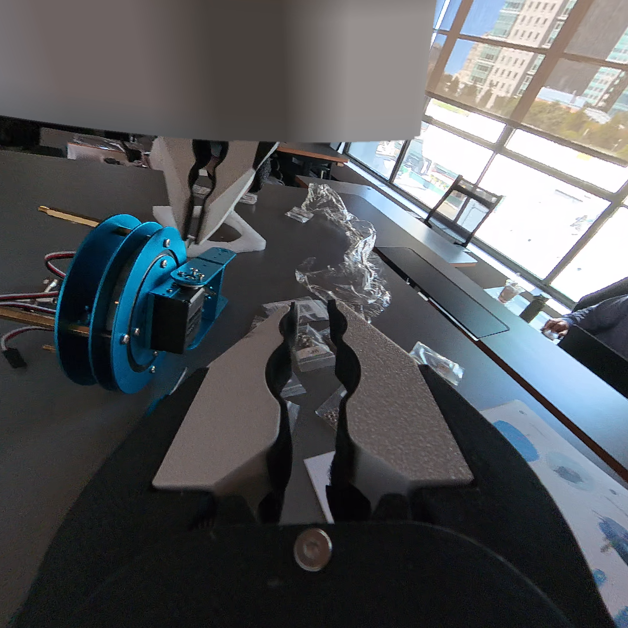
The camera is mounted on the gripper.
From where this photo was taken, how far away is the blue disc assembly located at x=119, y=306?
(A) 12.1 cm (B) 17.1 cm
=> B
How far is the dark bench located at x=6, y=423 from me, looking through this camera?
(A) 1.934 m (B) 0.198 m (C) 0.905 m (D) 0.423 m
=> B
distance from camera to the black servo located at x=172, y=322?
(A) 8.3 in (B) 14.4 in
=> A
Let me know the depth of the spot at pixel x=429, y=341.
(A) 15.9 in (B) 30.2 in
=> A
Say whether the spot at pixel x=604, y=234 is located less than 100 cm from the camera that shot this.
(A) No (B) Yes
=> A
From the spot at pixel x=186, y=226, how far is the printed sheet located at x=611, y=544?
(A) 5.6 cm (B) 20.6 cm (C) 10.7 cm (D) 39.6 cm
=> D
